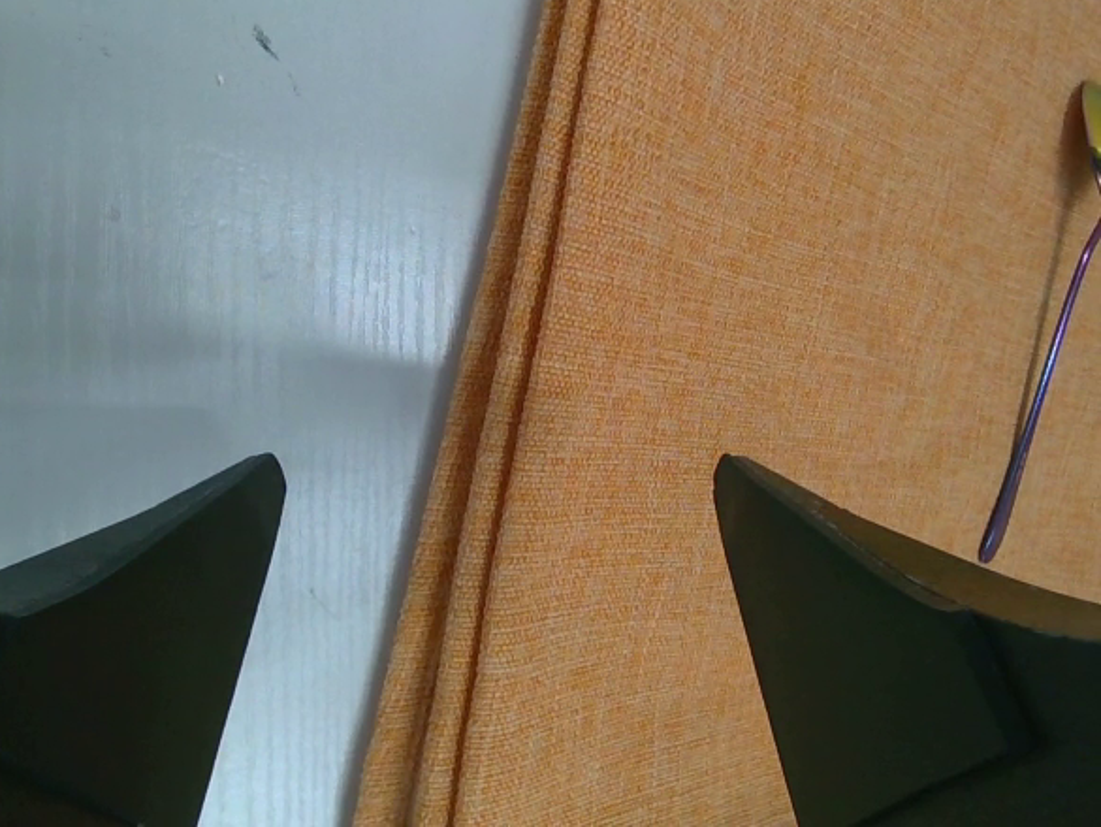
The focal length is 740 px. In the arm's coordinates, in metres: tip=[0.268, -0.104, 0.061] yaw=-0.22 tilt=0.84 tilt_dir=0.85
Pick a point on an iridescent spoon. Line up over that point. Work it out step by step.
Iridescent spoon: pixel (1032, 422)
Going straight down, the gripper lands at: (406, 424)
Error right in the picture ≈ 0.286 m
Error up in the picture ≈ -0.027 m
Picture right, in the arm's axes = (cos(yaw), sin(yaw)) = (cos(-0.22), sin(-0.22)) = (0.976, -0.218)
Picture up, in the arm's axes = (-sin(yaw), cos(yaw)) = (0.218, 0.976)
Move = error right × picture right + error up × picture up = 0.286 × (0.976, -0.218) + (-0.027) × (0.218, 0.976) = (0.273, -0.089) m
New position = tip + move = (0.268, -0.104) + (0.273, -0.089) = (0.541, -0.193) m
Distance to move = √(0.273² + (-0.089)²) = 0.287 m
Lined up already (within 0.02 m)? 0.287 ≥ 0.02, so no
